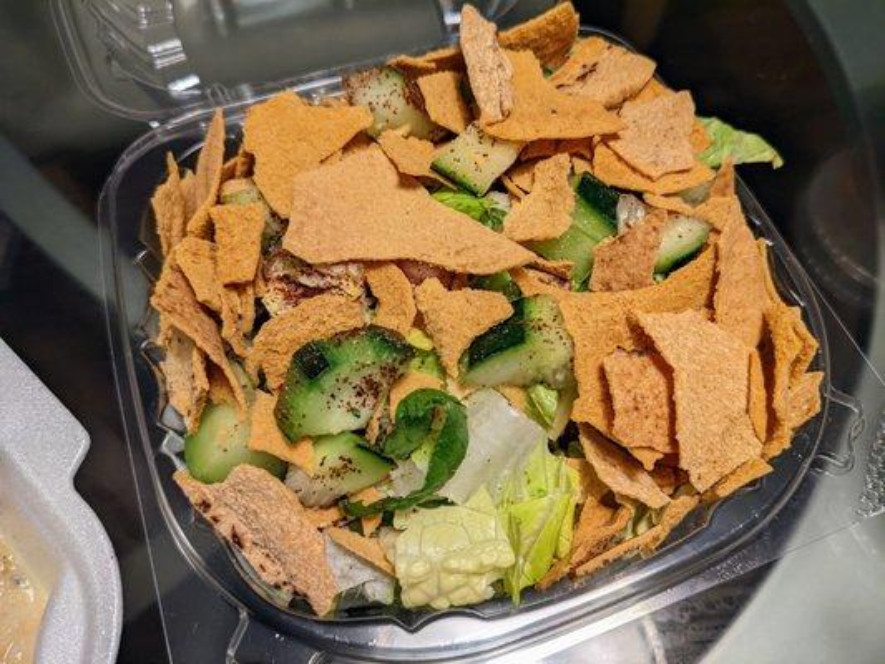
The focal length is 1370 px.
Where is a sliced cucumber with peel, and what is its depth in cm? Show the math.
Location: (339, 382)
Edges: (278, 424), (400, 337)
Size in pixels = sqrt((400 - 278)^2 + (424 - 337)^2) = 150 px
Actual size: about 4.0 cm
Distance from the camera = focal length * actual size / size in pixels = 1370 * 4.0 / 150 = 36.5 cm
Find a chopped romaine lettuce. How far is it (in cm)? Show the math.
Location: (538, 517)
Edges: (517, 601), (545, 442)
Size in pixels = sqrt((545 - 517)^2 + (601 - 442)^2) = 161 px
Actual size: about 4.4 cm
Distance from the camera = focal length * actual size / size in pixels = 1370 * 4.4 / 161 = 37.4 cm
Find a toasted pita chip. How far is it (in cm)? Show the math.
Location: (389, 221)
Edges: (296, 198), (532, 254)
Size in pixels = sqrt((532 - 296)^2 + (254 - 198)^2) = 243 px
Actual size: about 6.9 cm
Distance from the camera = focal length * actual size / size in pixels = 1370 * 6.9 / 243 = 38.9 cm
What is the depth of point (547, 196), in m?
0.402
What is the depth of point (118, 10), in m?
0.472
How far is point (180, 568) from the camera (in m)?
0.374
